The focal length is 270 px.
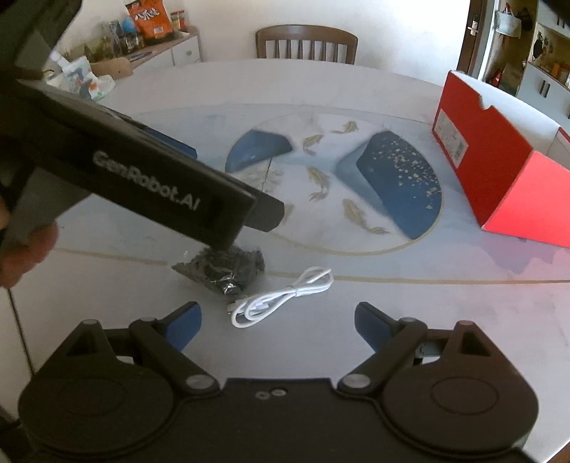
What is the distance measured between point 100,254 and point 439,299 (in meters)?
0.298

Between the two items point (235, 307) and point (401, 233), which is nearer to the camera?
point (235, 307)

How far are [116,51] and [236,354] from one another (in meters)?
1.211

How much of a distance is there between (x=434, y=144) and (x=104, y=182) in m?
0.391

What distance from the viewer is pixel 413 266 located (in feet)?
0.651

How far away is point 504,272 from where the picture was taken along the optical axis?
0.190 meters

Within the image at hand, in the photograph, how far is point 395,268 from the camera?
0.649 ft

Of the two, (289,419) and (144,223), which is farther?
(144,223)

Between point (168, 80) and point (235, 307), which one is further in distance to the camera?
point (168, 80)

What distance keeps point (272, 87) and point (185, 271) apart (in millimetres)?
389

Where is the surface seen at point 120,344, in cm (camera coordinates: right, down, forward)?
(-5.4, 3.4, 7.4)

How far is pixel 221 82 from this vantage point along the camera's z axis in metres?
0.448

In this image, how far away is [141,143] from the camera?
0.068 meters

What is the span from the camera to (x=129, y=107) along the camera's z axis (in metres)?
0.415

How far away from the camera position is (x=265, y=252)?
20.8 centimetres

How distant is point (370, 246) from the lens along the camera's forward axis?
0.690 feet

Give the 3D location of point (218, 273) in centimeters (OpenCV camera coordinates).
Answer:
(-4.1, 2.0, 17.4)

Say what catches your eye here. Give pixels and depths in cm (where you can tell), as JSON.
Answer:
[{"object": "coiled white cable", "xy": [285, 297]}, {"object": "red box", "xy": [499, 171], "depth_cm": 18.6}, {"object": "black bag", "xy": [224, 267], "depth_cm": 17.6}, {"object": "wooden chair", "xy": [306, 32], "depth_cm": 89.7}]
